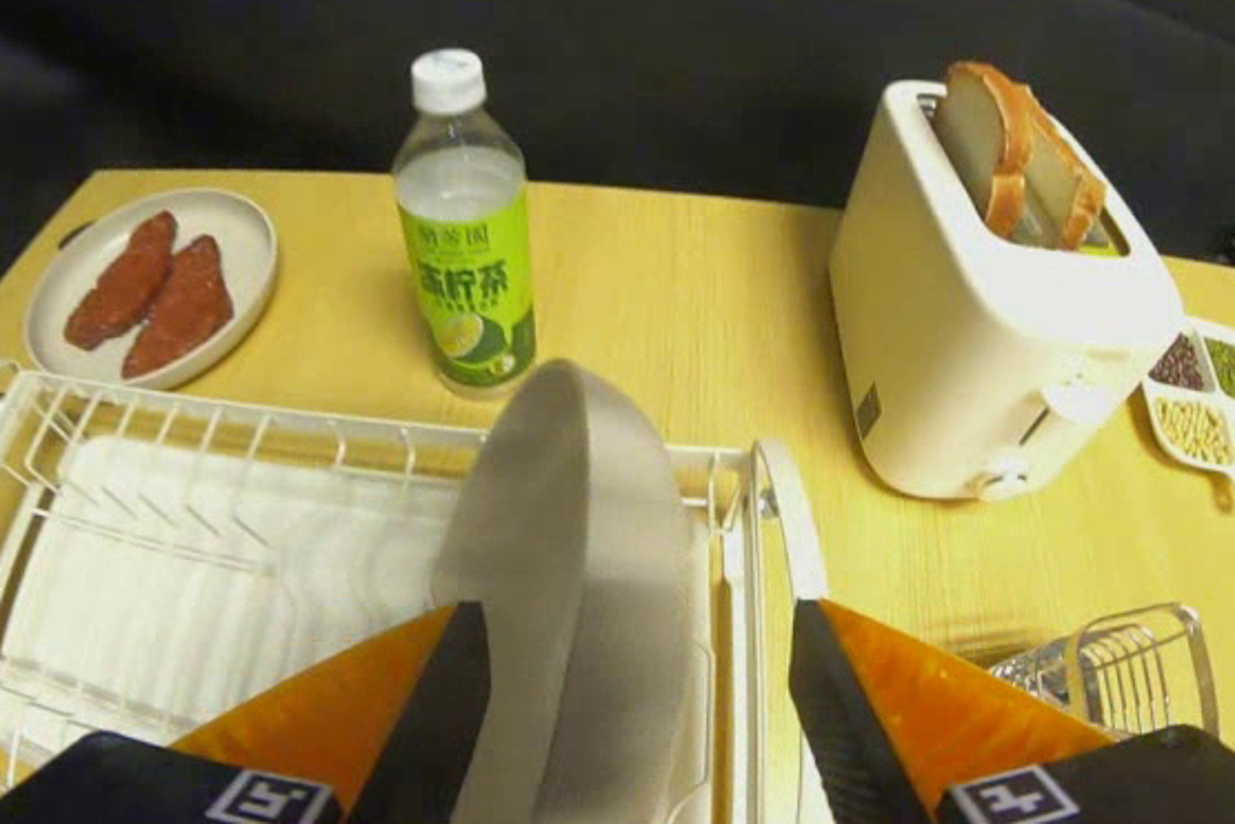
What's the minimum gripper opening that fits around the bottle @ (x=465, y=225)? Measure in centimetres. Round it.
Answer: 5 cm.
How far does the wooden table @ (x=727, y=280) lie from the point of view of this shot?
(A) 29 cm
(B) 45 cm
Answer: B
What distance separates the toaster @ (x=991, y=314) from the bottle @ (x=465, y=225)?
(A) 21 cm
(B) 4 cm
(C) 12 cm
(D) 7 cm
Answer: A
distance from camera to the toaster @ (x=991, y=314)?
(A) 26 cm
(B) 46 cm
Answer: A
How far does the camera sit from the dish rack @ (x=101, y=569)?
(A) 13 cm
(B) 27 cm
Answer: B
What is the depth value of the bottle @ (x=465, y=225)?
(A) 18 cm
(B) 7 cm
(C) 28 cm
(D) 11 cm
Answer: C
